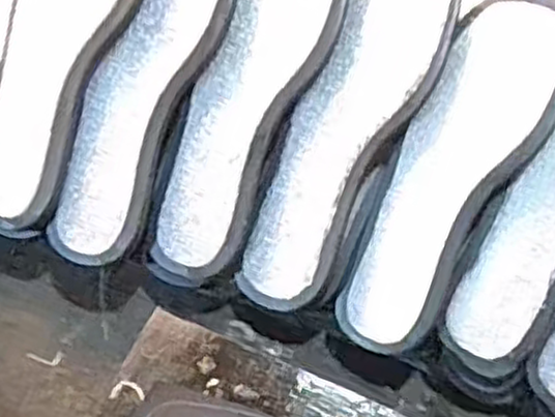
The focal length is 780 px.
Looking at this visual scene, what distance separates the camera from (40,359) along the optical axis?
1.740ft

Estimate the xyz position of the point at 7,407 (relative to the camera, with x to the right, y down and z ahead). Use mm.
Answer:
(-180, 133, 523)

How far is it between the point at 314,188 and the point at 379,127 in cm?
5.6

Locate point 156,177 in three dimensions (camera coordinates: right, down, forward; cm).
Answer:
(-7.7, -2.0, 50.3)

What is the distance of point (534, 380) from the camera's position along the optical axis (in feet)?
1.550

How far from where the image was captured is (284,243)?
493 mm

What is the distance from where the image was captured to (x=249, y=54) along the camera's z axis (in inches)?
19.98

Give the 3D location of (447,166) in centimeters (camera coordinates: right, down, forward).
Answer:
(10.7, -2.6, 48.2)

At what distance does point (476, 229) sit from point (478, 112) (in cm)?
7.3

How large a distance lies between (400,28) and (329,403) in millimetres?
237

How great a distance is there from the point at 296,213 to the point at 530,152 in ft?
0.490

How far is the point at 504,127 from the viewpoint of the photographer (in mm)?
472

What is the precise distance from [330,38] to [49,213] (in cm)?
21.2

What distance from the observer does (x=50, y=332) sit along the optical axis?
535 millimetres

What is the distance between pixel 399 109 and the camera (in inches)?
19.02

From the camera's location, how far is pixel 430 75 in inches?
19.03

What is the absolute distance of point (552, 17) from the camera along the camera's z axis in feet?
1.556

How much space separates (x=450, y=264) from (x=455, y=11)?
0.158 metres
